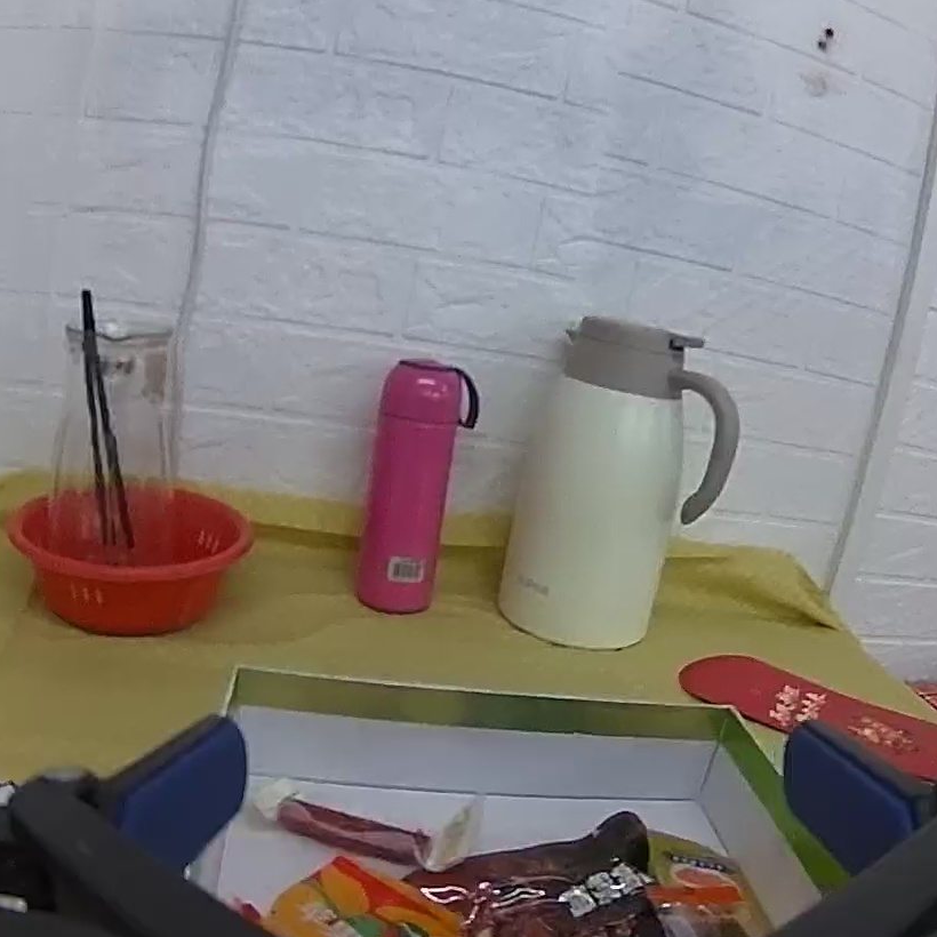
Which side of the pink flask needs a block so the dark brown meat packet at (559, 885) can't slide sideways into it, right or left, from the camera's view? right
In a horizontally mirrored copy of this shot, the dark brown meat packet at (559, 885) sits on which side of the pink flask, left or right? left
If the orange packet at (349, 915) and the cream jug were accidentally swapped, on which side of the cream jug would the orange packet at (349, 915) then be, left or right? right
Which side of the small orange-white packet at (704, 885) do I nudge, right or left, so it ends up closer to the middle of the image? right
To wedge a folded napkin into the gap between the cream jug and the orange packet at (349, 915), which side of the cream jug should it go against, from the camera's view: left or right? left
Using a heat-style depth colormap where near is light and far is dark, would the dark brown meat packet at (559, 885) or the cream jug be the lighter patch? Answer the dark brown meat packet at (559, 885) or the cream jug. the dark brown meat packet
